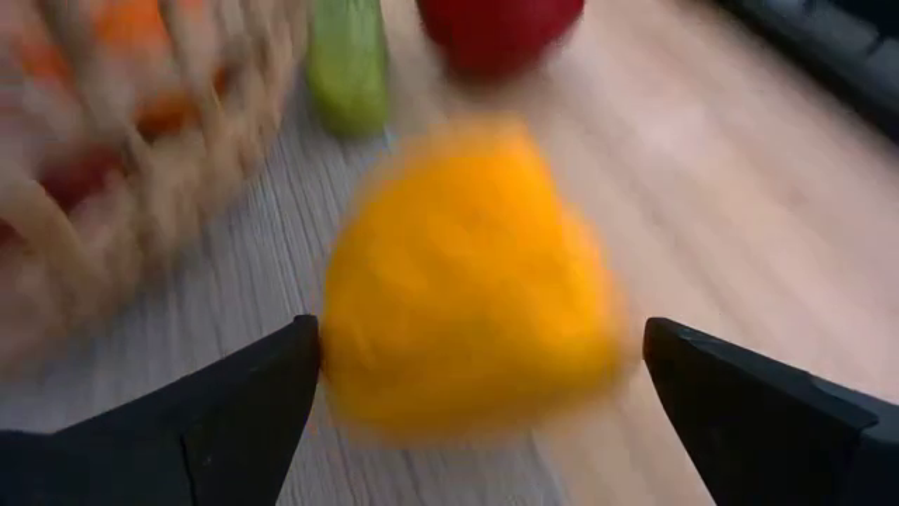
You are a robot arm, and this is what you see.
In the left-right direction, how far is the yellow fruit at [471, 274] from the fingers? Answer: 0.6 centimeters left
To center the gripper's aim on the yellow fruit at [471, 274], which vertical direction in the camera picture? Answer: Up
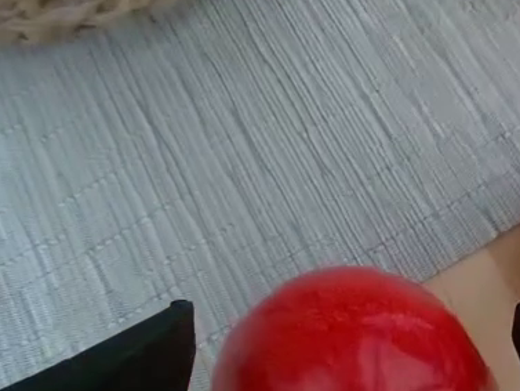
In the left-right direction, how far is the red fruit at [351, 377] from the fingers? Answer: 0.5 centimeters left
